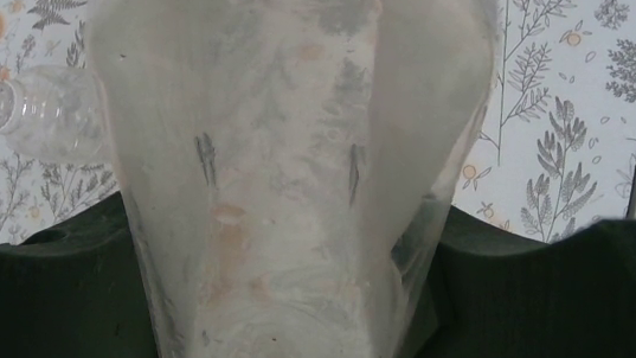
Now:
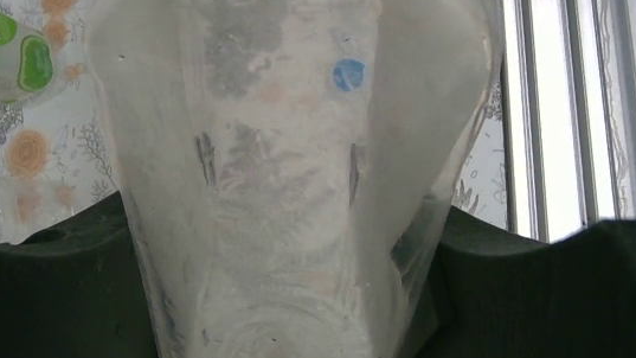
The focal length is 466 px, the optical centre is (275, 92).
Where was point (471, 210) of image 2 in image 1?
[584, 197]
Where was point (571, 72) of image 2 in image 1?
out of view
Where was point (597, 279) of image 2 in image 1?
on the gripper
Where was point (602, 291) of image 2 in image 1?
on the gripper
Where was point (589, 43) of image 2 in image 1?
out of view
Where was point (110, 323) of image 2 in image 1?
on the gripper
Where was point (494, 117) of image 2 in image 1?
out of view
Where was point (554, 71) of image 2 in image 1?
out of view
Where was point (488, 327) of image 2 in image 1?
on the gripper
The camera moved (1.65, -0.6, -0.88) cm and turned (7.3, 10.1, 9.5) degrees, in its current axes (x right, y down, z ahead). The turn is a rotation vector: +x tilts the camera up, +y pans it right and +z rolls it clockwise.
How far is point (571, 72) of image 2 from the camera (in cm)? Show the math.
In image 1: out of view, so can't triangulate
Depth by eye ≈ 31.4 cm
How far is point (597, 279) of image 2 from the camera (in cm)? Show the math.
In image 1: it moves with the camera, so can't triangulate
Depth by eye ≈ 3.6 cm
